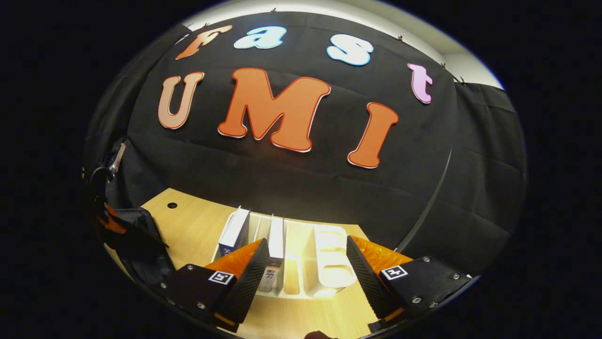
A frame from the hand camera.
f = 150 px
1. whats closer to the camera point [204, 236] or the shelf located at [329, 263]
shelf located at [329, 263]
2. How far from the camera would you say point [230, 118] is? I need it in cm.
47.8
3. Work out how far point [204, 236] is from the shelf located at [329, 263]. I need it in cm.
45.5
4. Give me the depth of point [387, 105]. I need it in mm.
476
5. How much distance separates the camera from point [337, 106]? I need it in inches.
18.6
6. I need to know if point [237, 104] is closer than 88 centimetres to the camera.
yep
